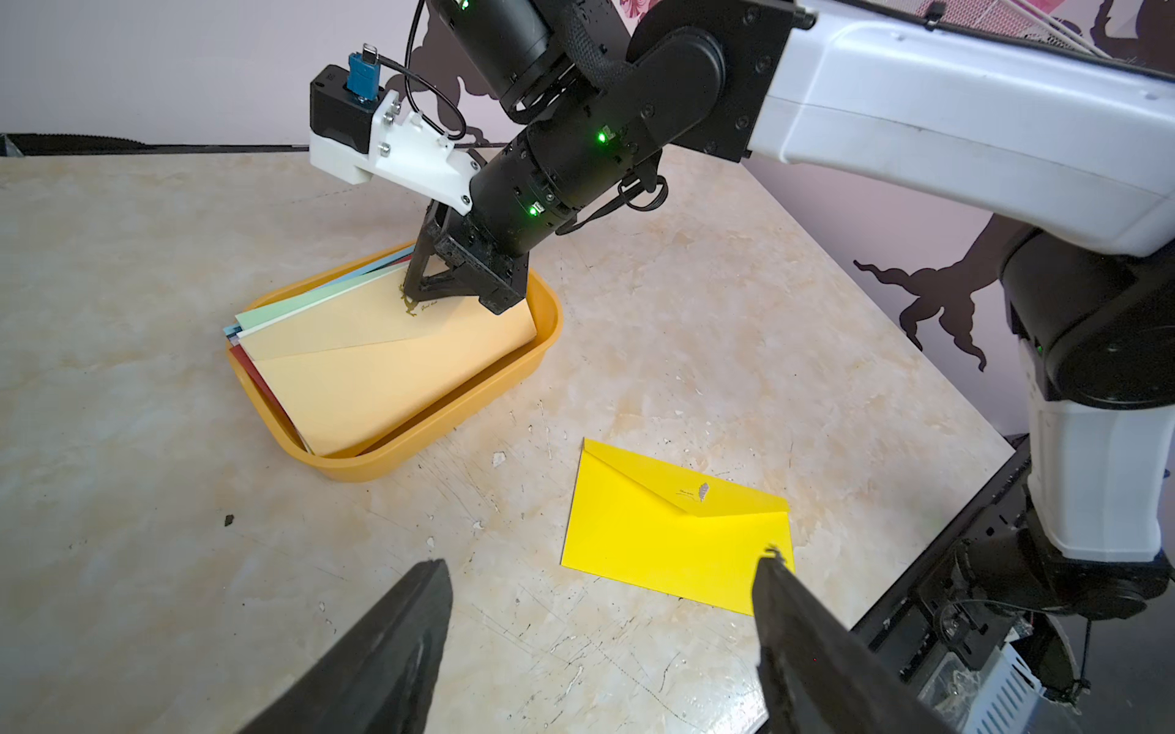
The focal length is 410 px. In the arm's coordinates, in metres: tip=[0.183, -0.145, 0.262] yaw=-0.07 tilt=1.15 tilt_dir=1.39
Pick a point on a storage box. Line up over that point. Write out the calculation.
Storage box: at (442, 416)
Spot straight below the gripper: (500, 659)
Error right in the image ≈ -0.068 m
Error up in the image ≈ 0.136 m
Image right, in the arm's axes = (cos(yaw), sin(yaw)) = (cos(-0.07), sin(-0.07)) = (0.998, -0.070)
Image up, in the arm's axes = (-sin(yaw), cos(yaw)) = (0.070, 0.998)
Move = error right × image right + error up × image up = -0.068 × (0.998, -0.070) + 0.136 × (0.070, 0.998) = (-0.058, 0.140) m
New position = tip + move = (0.183, -0.145) + (-0.058, 0.140) = (0.125, -0.005) m
Distance to move = √((-0.058)² + 0.140²) = 0.152 m
Lined up to begin with (within 0.02 m)? 0.152 ≥ 0.02, so no
